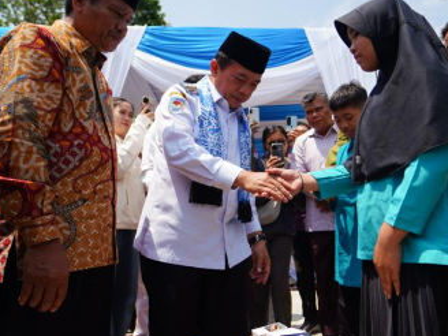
1. Which would the camera see as farther away: the blue scarf or the black trousers seen at 351,332? Tell me briefly.
That's the black trousers.
2. Is the breadth of the blue scarf smaller than 0.4 meters?
Yep
